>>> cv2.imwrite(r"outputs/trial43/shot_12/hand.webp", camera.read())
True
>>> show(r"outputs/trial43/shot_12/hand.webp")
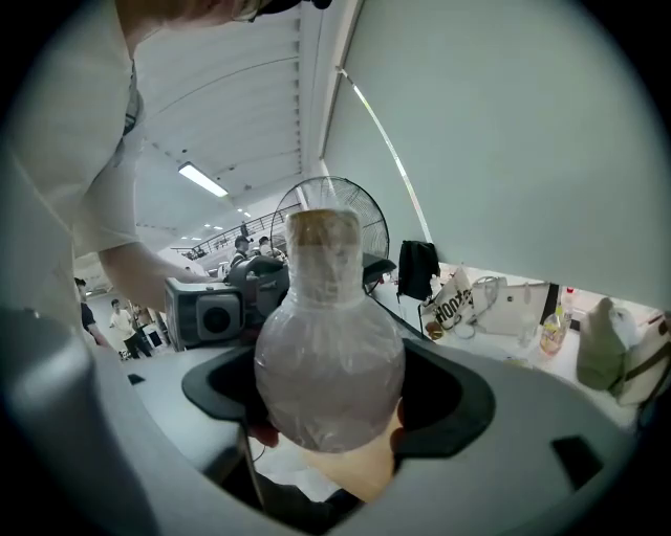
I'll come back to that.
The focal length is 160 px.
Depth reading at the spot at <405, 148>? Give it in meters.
0.885 m.
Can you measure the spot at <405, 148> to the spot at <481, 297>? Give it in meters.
1.026 m.
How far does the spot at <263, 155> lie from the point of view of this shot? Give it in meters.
2.355 m.
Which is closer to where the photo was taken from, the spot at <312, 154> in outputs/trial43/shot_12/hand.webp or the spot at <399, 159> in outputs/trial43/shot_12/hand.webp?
The spot at <399, 159> in outputs/trial43/shot_12/hand.webp.
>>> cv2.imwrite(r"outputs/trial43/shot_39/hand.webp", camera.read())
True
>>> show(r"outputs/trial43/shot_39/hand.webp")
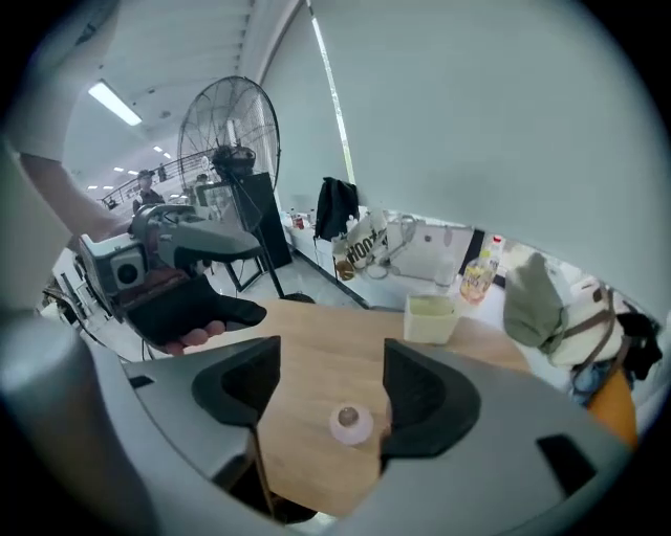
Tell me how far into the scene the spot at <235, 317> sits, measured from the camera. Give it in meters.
0.141 m.
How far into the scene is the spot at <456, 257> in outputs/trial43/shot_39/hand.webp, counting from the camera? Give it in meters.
0.565 m.
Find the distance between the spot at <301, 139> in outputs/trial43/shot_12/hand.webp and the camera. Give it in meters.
2.328 m.
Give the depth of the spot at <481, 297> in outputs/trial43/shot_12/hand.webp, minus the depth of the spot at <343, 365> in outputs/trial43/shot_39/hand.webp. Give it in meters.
0.234 m.
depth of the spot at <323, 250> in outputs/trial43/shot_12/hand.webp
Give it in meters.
0.080 m.
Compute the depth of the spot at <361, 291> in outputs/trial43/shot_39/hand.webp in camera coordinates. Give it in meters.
0.965 m.
